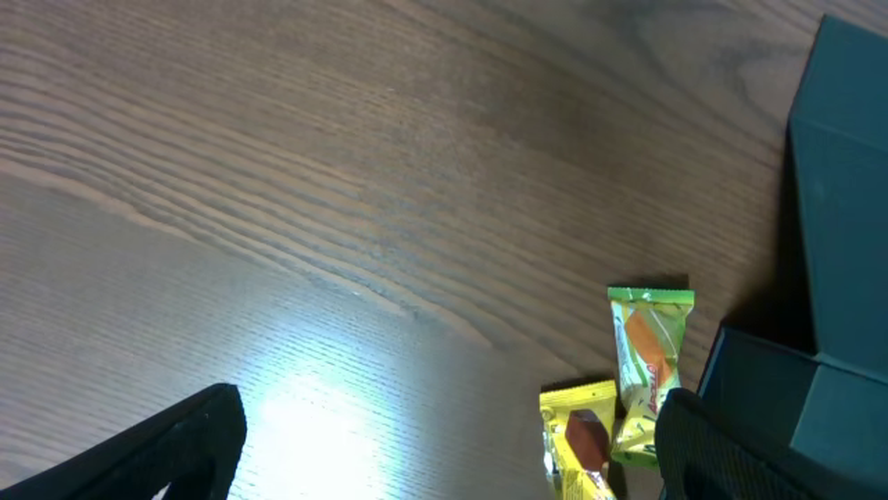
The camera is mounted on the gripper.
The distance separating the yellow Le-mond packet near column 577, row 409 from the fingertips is 9.8 in.
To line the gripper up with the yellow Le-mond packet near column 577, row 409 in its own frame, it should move 3.6 in to the right and 6.5 in down.
